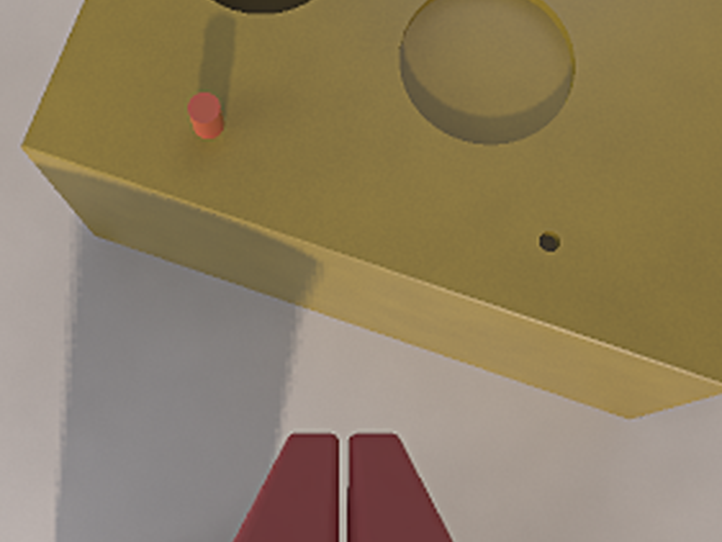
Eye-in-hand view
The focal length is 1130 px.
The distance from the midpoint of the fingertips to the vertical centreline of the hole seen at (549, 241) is 2.6 inches.
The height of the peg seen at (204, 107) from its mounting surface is 0.4 inches.
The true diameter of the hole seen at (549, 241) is 0.2 inches.
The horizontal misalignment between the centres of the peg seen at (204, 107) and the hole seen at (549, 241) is 2.9 inches.
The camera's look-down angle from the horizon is 78°.
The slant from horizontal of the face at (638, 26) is 0°.
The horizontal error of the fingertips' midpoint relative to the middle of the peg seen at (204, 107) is 3.1 inches.
